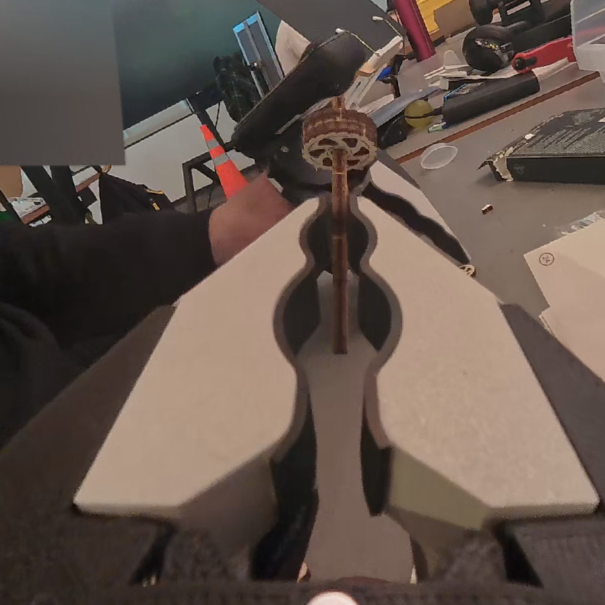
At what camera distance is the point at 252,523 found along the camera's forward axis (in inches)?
2.91

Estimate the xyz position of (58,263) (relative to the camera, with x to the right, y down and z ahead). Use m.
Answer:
(-0.183, -0.032, 0.426)

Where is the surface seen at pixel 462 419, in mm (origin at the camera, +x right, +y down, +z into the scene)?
(22, 16, 75)

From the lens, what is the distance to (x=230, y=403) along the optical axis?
0.079 meters

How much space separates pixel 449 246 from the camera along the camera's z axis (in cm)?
38.2

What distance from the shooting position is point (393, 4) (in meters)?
1.454

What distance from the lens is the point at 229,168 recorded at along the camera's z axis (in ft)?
12.450

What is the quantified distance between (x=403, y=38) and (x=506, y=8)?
0.233 metres

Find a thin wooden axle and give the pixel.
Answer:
(341, 278)

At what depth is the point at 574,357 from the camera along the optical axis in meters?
0.083

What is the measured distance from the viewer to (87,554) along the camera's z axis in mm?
63

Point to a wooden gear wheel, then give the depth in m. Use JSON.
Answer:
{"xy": [337, 144], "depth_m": 0.144}

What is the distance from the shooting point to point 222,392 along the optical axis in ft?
0.263
